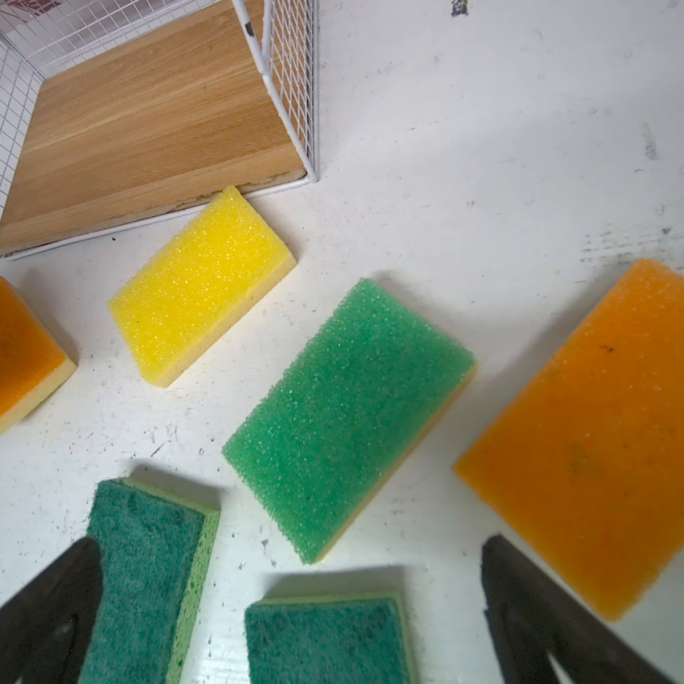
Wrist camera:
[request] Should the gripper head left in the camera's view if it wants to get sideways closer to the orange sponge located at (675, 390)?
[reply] no
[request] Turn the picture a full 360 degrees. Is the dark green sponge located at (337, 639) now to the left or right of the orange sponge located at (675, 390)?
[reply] left
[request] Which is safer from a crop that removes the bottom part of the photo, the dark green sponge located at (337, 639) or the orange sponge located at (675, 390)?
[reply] the orange sponge
